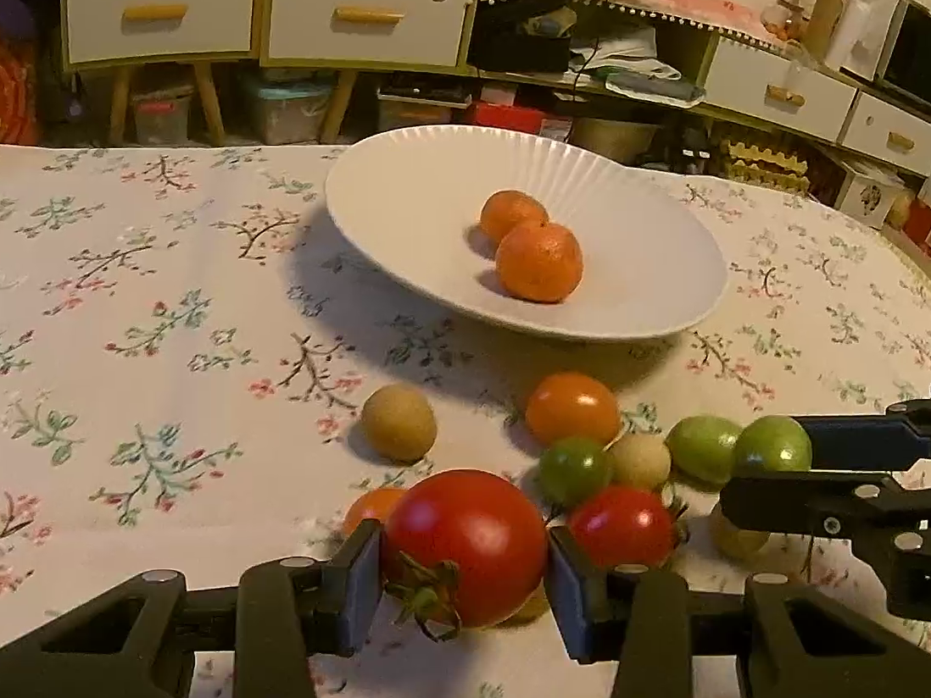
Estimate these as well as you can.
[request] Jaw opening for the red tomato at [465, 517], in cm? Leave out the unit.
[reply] 3.6
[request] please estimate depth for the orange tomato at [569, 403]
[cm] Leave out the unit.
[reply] 23.9
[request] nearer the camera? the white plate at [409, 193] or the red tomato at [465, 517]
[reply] red tomato
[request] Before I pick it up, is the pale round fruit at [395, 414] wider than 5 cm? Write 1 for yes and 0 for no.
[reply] 0
